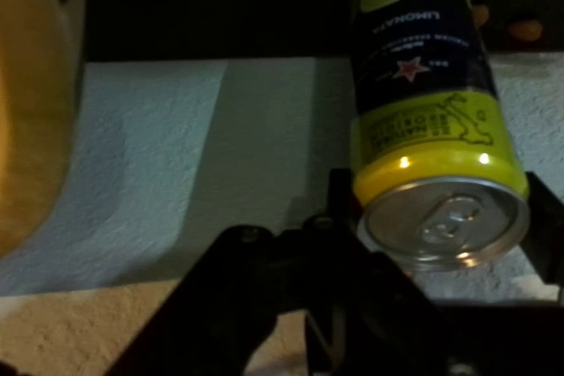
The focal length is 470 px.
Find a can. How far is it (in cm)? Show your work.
Position in the image: (427, 76)
Endpoints: (351, 130), (494, 85)
Apparent size = √((494 − 351)² + (130 − 85)²) = 150 px
Physical size ≈ 5.0 cm
Distance = focal length × physical size / apparent size = 470 × 5.0 / 150 = 15.7 cm
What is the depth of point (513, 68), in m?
0.267
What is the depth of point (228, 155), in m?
0.232
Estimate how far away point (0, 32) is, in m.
0.083
